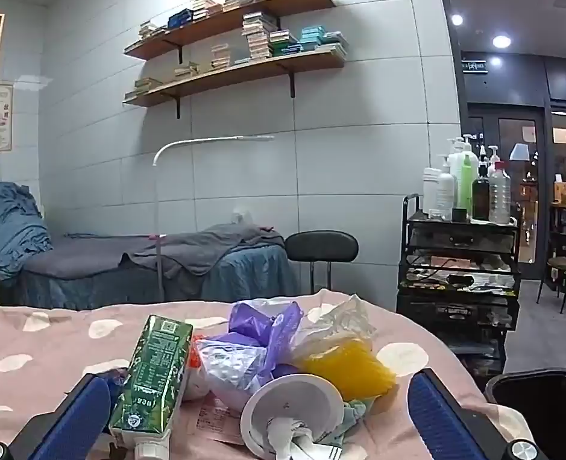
What's the camera's distance to the point at (496, 138)?
Options: 2.4 m | 1.5 m | 0.9 m | 3.9 m
3.9 m
How far back from the lens is the point at (154, 321)?
Options: 0.1 m | 0.2 m | 0.3 m
0.3 m
Does the camera see the point at (143, 406) at a greater distance than the point at (310, 363)?
Options: Yes | No
No
the point at (224, 181) further from lens than the point at (530, 320)
Options: No | Yes
No
What's the distance between the point at (43, 285) and the point at (310, 363)?
Options: 1.6 m | 1.0 m
1.6 m
